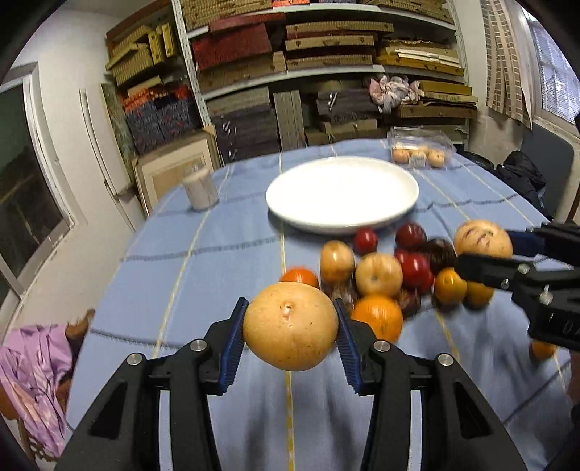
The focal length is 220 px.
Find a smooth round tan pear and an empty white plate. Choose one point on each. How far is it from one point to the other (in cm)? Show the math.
Smooth round tan pear: at (290, 324), depth ≈ 8.4 cm
Empty white plate: at (341, 226), depth ≈ 26.4 cm
Difference across the image ≈ 8.2 cm
Depth difference = 26.4 - 8.4 = 18.0 cm
Total distance = sqrt(difference across the image^2 + depth difference^2) = sqrt(8.2^2 + 18.0^2) = 19.8 cm
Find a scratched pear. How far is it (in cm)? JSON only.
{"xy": [482, 239], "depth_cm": 9.6}
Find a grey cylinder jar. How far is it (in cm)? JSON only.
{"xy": [200, 190], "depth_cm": 43.0}
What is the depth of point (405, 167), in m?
0.455
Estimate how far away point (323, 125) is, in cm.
127.6
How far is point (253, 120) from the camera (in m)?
1.216
